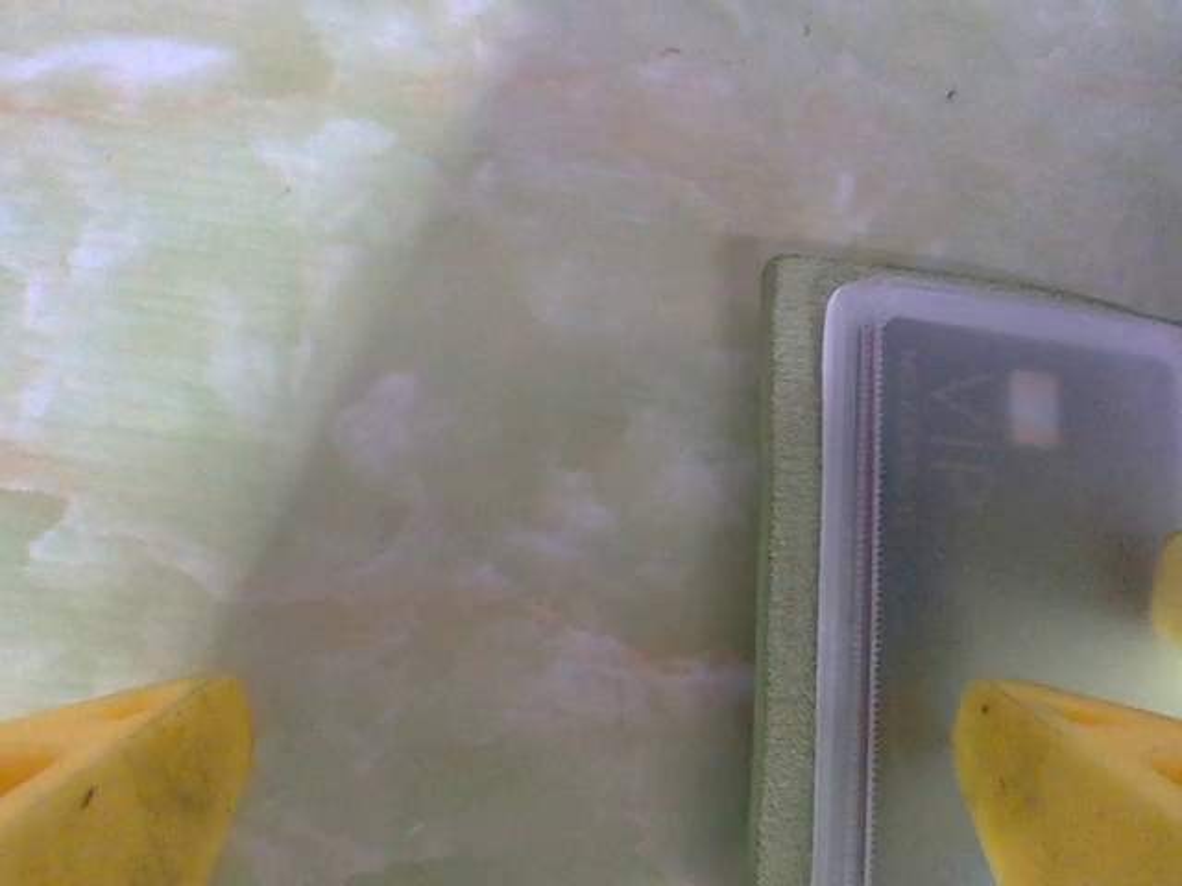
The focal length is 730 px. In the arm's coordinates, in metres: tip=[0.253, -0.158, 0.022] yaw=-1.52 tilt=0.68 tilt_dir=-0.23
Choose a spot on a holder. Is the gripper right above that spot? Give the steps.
Holder: at (791, 554)
Spot straight below the gripper: (582, 655)
Offset right in the picture ≈ 0.028 m
Offset up in the picture ≈ 0.015 m
Picture right, in the arm's axes = (cos(yaw), sin(yaw)) = (cos(-1.52), sin(-1.52)) = (0.051, -0.999)
Picture up, in the arm's axes = (-sin(yaw), cos(yaw)) = (0.999, 0.051)
Move = offset right · picture right + offset up · picture up = 0.028 · (0.051, -0.999) + 0.015 · (0.999, 0.051) = (0.016, -0.027) m
Goal = tip + move = (0.253, -0.158) + (0.016, -0.027) = (0.269, -0.185) m
Length of the move = √(0.016² + (-0.027)²) = 0.031 m
Lined up (within 0.02 m)? 0.031 ≥ 0.02, so no
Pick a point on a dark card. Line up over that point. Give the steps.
Dark card: at (1016, 536)
Spot straight below the gripper: (582, 655)
Offset right in the picture ≈ 0.063 m
Offset up in the picture ≈ 0.018 m
Picture right, in the arm's axes = (cos(yaw), sin(yaw)) = (cos(-1.52), sin(-1.52)) = (0.051, -0.999)
Picture up, in the arm's axes = (-sin(yaw), cos(yaw)) = (0.999, 0.051)
Move = offset right · picture right + offset up · picture up = 0.063 · (0.051, -0.999) + 0.018 · (0.999, 0.051) = (0.021, -0.062) m
Goal = tip + move = (0.253, -0.158) + (0.021, -0.062) = (0.274, -0.220) m
Length of the move = √(0.021² + (-0.062)²) = 0.065 m
Lined up before moving (within 0.02 m)? 0.065 ≥ 0.02, so no
